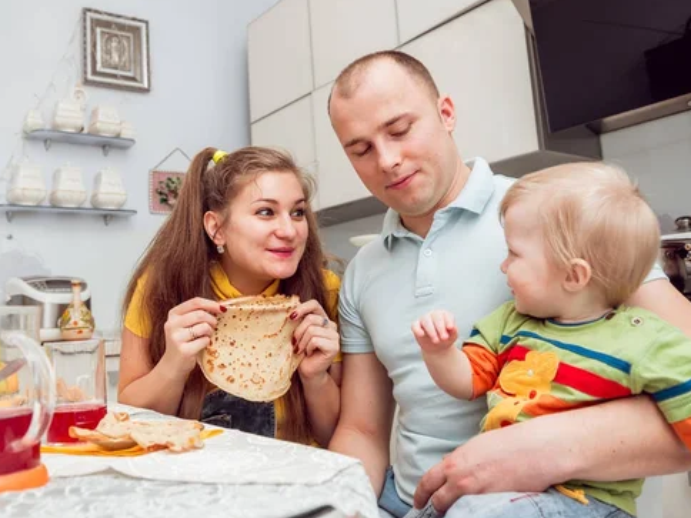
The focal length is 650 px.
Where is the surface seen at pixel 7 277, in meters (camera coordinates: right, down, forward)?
(-1.61, 0.09, 3.06)

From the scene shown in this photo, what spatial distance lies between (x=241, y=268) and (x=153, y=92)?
2357 millimetres

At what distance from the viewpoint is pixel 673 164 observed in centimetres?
228

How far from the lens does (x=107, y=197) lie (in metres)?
3.22

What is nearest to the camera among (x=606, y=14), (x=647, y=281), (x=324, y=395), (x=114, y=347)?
(x=647, y=281)

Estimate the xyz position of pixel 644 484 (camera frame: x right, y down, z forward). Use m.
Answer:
(0.47, 0.36, 1.05)

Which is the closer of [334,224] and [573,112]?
[573,112]

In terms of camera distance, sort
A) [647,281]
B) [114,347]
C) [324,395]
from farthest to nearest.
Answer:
[114,347] → [324,395] → [647,281]

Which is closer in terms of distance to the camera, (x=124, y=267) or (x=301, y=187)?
(x=301, y=187)

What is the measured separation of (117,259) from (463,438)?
2665 millimetres

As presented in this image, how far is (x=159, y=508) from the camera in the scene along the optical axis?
545 mm

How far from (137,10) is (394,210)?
9.23ft

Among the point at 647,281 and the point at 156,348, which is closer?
the point at 647,281

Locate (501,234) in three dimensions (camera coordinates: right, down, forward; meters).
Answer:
(0.29, -0.05, 1.24)

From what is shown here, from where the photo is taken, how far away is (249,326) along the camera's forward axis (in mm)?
1264

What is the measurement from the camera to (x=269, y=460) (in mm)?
700

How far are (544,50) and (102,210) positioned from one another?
2.22 metres

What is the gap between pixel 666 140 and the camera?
2.30 metres

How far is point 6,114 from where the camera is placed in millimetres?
3118

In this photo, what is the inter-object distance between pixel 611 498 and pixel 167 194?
3037mm

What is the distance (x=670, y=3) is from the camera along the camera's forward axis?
1920 millimetres

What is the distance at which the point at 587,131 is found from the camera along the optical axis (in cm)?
239

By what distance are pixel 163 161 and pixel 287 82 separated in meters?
0.81
